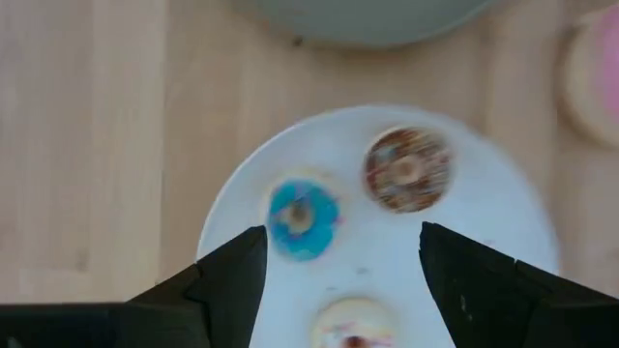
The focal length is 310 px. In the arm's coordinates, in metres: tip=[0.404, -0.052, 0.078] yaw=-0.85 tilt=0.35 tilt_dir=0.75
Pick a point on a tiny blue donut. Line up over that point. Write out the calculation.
Tiny blue donut: at (304, 218)
Spot straight below the gripper: (332, 210)
Offset right in the picture ≈ -0.016 m
Offset up in the picture ≈ -0.005 m
Picture right, in the arm's axes = (cos(yaw), sin(yaw)) = (cos(-0.85), sin(-0.85)) = (0.660, -0.751)
Picture up, in the arm's axes = (-sin(yaw), cos(yaw)) = (0.751, 0.660)
Move = offset right × picture right + offset up × picture up = -0.016 × (0.660, -0.751) + (-0.005) × (0.751, 0.660) = (-0.014, 0.009) m
New position = tip + move = (0.404, -0.052) + (-0.014, 0.009) = (0.390, -0.043) m
Distance to move = √((-0.014)² + 0.009²) = 0.017 m
Lined up before the move (within 0.02 m)? 0.017 < 0.02, so yes
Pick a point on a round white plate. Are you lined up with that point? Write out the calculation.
Round white plate: at (488, 208)
Spot straight below the gripper: (332, 210)
Offset right in the picture ≈ 0.091 m
Offset up in the picture ≈ 0.000 m
Picture right, in the arm's axes = (cos(yaw), sin(yaw)) = (cos(-0.85), sin(-0.85)) = (0.660, -0.751)
Picture up, in the arm's axes = (-sin(yaw), cos(yaw)) = (0.751, 0.660)
Move = offset right × picture right + offset up × picture up = 0.091 × (0.660, -0.751) + 0.000 × (0.751, 0.660) = (0.060, -0.068) m
New position = tip + move = (0.404, -0.052) + (0.060, -0.068) = (0.464, -0.120) m
Distance to move = √(0.060² + (-0.068)²) = 0.091 m
Lined up (within 0.02 m)? 0.091 ≥ 0.02, so no
